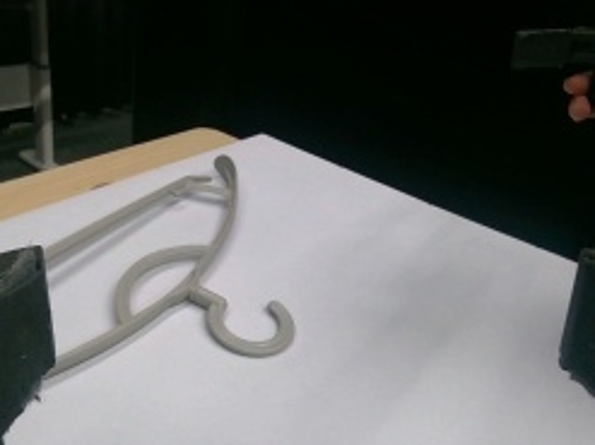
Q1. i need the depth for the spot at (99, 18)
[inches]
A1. It's about 90.3 in away.

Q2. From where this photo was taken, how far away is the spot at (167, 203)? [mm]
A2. That's 513 mm.

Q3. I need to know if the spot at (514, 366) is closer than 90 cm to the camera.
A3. Yes.

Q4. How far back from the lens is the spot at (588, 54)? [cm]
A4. The depth is 35.7 cm.

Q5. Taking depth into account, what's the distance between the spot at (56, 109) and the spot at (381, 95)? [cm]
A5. Around 174.8 cm.

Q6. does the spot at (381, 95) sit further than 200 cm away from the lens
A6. No.

